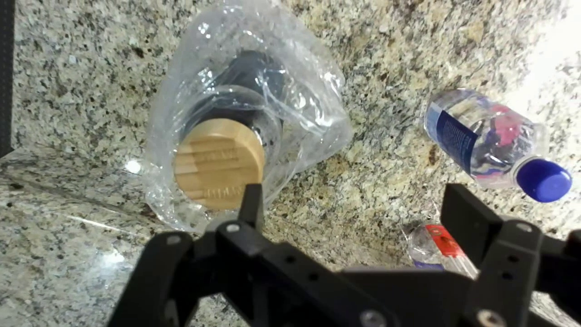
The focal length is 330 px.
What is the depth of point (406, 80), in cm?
38.9
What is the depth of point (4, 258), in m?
0.347
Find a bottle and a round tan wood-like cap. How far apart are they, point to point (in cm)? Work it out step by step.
Bottle: at (493, 141), depth ≈ 28.8 cm
Round tan wood-like cap: at (219, 164), depth ≈ 18.2 cm
Offset across the image ≈ 21.5 cm
Depth offset = 28.8 − 18.2 = 10.6 cm
Total distance = √(offset across the image² + depth offset²) = √(21.5² + 10.6²) = 24.0 cm
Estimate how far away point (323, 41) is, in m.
0.367
